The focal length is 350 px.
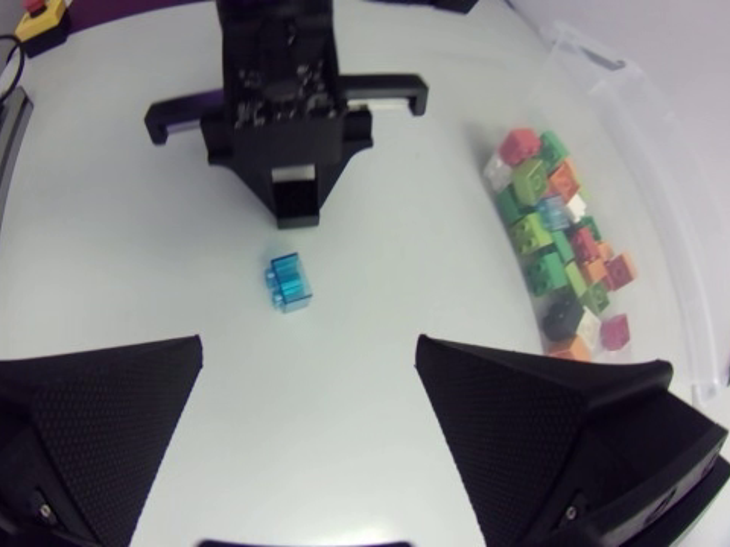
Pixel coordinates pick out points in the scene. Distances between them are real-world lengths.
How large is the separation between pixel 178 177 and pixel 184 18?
10.83 inches

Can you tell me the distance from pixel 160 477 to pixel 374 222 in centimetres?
26.2

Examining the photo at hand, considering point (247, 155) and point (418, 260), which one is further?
point (418, 260)

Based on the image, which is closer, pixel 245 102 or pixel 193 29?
pixel 245 102

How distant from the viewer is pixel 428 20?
434mm

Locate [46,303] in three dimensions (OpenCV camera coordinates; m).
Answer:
(-0.250, 0.028, 0.187)

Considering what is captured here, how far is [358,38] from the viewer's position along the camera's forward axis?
0.370 m

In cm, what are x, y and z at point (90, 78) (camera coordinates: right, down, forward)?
(-30.9, -22.8, 25.7)

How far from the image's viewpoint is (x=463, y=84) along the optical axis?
389 millimetres

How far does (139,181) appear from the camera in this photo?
24.1cm

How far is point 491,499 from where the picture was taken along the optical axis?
0.228 ft

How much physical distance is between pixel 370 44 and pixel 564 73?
0.273 m

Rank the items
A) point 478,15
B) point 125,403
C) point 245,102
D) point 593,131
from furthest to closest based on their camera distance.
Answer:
point 478,15 > point 593,131 > point 245,102 > point 125,403

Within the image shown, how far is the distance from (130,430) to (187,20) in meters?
0.481

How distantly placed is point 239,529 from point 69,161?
1.155ft

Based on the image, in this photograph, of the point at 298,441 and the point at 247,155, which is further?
the point at 298,441

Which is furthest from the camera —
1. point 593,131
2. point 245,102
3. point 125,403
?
point 593,131

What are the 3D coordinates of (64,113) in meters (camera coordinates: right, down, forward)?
(-0.317, -0.173, 0.236)

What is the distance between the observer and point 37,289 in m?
0.187

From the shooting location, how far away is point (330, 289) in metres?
0.259

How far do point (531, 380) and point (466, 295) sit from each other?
9.16 inches

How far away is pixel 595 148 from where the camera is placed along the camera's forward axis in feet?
0.620

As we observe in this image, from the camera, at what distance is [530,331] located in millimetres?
296
